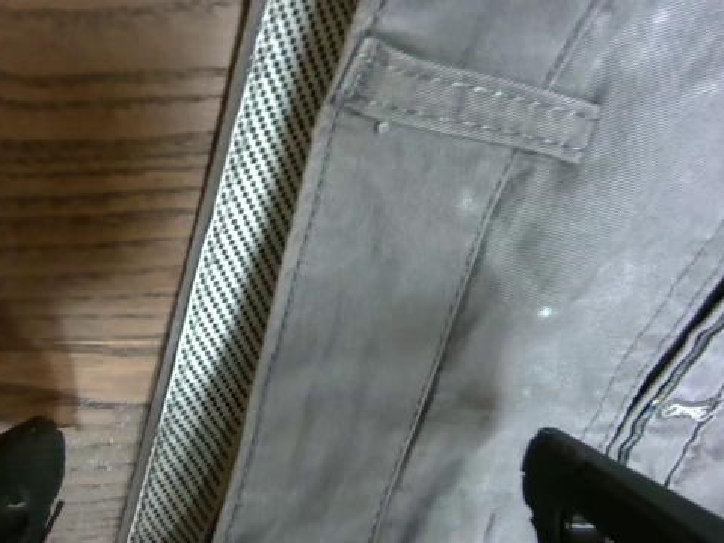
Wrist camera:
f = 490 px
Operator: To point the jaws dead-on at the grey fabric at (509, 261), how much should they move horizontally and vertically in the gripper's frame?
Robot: 4.3 cm right, 3.1 cm up.
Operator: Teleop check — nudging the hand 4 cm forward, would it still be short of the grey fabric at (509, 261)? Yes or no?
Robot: No.
